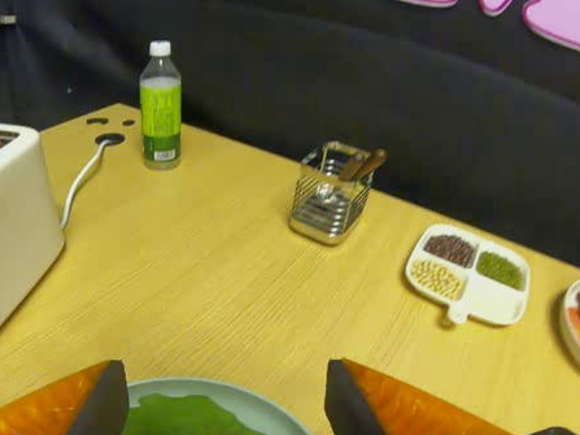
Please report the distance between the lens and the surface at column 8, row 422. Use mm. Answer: roughly 87 millimetres
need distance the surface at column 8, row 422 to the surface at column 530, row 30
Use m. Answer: roughly 0.649 metres
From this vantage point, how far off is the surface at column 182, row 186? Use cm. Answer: roughly 59.2 centimetres
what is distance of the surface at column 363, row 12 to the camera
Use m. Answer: roughly 0.546 metres
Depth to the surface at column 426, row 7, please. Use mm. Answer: roughly 502 millimetres
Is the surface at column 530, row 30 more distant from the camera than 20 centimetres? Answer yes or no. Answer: yes
